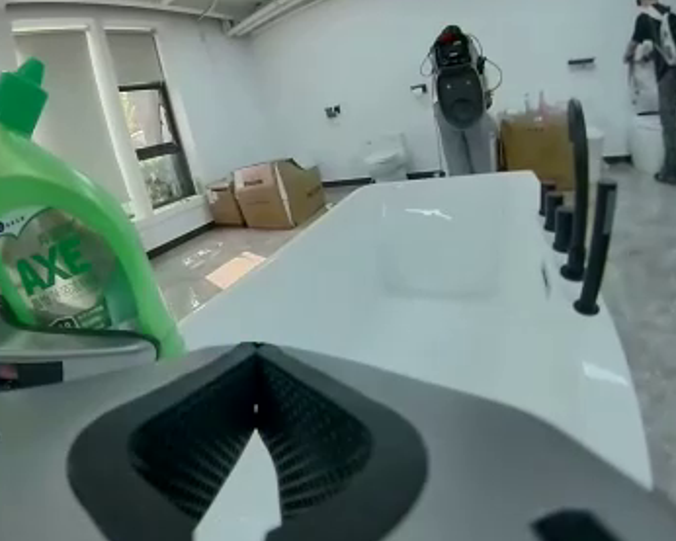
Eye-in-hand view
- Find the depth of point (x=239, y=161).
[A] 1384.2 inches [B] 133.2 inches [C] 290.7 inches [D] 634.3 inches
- B
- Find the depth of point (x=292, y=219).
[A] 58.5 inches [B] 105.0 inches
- B
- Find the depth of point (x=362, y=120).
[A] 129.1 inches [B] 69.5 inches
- A
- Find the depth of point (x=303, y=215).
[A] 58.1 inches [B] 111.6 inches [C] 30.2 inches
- B
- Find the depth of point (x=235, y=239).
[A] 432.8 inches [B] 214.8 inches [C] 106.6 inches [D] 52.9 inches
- C
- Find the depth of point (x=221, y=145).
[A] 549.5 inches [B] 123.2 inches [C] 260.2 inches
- B
